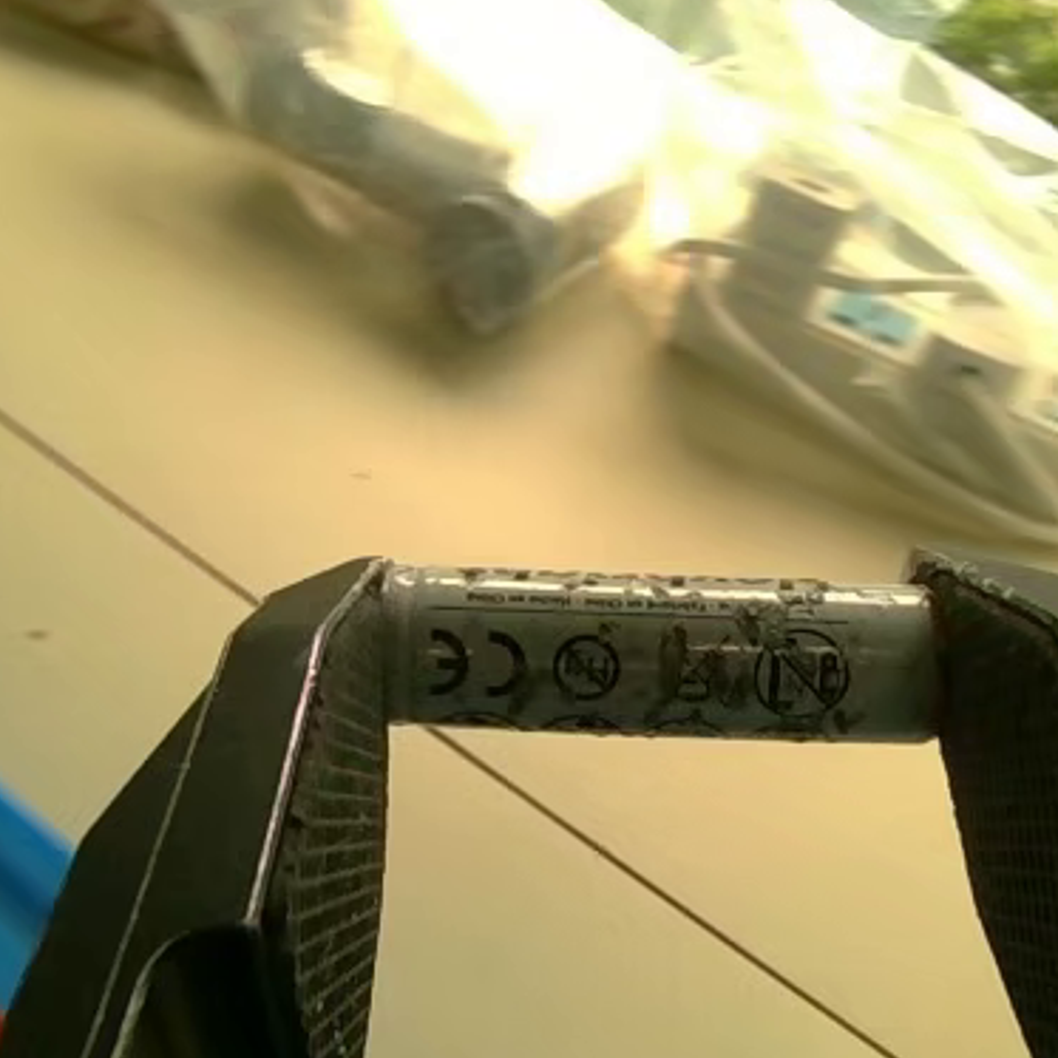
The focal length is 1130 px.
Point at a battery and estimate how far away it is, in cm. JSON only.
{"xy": [605, 653], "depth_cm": 9.4}
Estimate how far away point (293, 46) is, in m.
0.418
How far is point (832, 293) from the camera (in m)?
0.400
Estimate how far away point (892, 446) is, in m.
0.411
